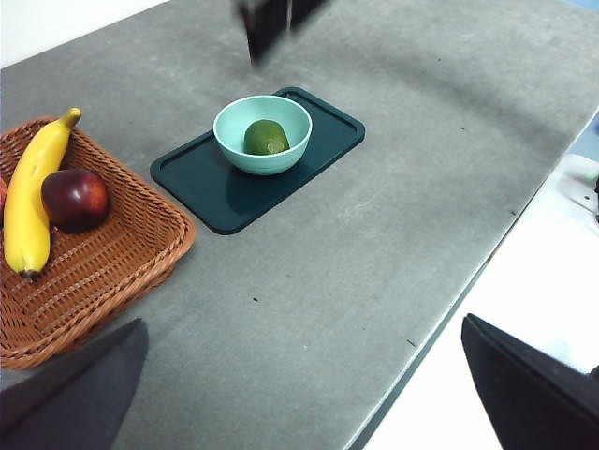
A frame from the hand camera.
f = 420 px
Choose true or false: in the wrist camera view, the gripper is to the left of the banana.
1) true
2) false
2) false
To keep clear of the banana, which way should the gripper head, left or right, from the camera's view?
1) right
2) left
1) right
